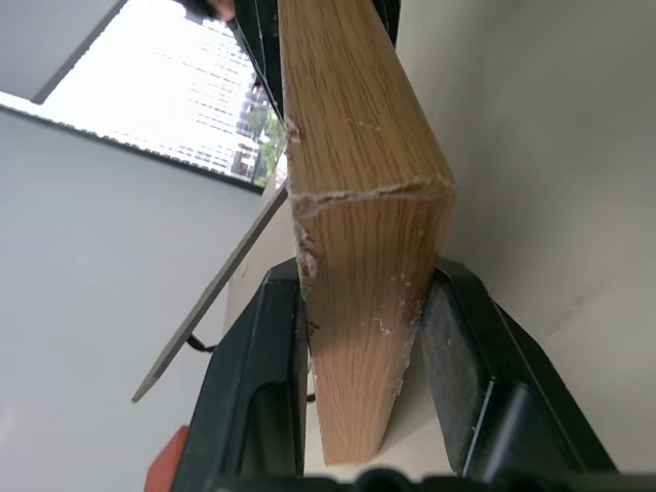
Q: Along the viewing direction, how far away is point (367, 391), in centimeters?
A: 12.0cm
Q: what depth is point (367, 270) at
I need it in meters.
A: 0.074m
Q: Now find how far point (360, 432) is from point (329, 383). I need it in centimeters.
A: 5.4cm
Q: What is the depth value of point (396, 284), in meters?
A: 0.077m
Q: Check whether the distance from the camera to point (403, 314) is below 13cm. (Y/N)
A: Y
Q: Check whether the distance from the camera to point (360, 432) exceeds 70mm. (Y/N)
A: Y
